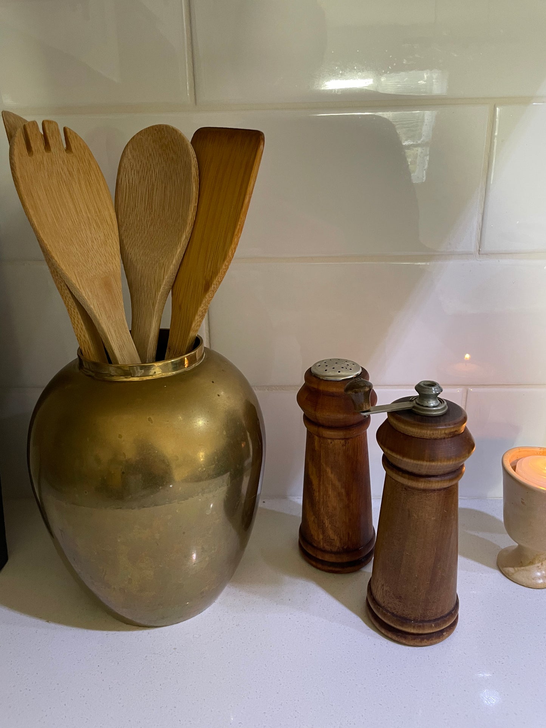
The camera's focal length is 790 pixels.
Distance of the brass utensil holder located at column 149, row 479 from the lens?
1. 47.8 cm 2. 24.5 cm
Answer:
1
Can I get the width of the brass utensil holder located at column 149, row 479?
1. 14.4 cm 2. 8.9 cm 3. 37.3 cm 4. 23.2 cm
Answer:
1
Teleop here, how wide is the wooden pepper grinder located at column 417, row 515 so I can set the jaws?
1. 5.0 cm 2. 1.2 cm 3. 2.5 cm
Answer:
1
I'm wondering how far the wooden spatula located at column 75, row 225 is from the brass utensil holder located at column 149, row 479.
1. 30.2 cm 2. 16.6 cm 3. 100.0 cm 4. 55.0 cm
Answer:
2
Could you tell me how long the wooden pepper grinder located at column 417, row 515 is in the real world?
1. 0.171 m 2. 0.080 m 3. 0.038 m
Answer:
1
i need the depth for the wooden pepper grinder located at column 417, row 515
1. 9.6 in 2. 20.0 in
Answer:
2
